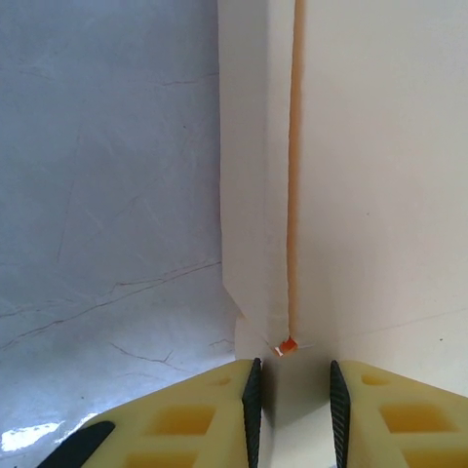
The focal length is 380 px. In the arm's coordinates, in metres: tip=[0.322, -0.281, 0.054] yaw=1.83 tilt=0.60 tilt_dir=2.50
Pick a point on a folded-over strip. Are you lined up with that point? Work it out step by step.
Folded-over strip: at (254, 195)
Where the gripper would land if lowered vertically: (296, 380)
Error right in the picture ≈ -0.011 m
Error up in the picture ≈ 0.045 m
Picture right, in the arm's axes = (cos(yaw), sin(yaw)) = (cos(1.83), sin(1.83)) = (-0.256, 0.967)
Picture up, in the arm's axes = (-sin(yaw), cos(yaw)) = (-0.967, -0.256)
Move = error right · picture right + error up · picture up = -0.011 · (-0.256, 0.967) + 0.045 · (-0.967, -0.256) = (-0.041, -0.022) m
Target = tip + move = (0.322, -0.281) + (-0.041, -0.022) = (0.281, -0.303) m
Distance to move = √((-0.041)² + (-0.022)²) = 0.047 m
Lined up (within 0.02 m)? 0.047 ≥ 0.02, so no
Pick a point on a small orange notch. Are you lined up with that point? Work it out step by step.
Small orange notch: at (288, 344)
Where the gripper would land if lowered vertically: (296, 380)
Error right in the picture ≈ -0.004 m
Error up in the picture ≈ 0.011 m
Picture right, in the arm's axes = (cos(yaw), sin(yaw)) = (cos(1.83), sin(1.83)) = (-0.256, 0.967)
Picture up, in the arm's axes = (-sin(yaw), cos(yaw)) = (-0.967, -0.256)
Move = error right · picture right + error up · picture up = -0.004 · (-0.256, 0.967) + 0.011 · (-0.967, -0.256) = (-0.010, -0.007) m
Target = tip + move = (0.322, -0.281) + (-0.010, -0.007) = (0.312, -0.288) m
Distance to move = √((-0.010)² + (-0.007)²) = 0.012 m
Lined up (within 0.02 m)? 0.012 < 0.02, so yes
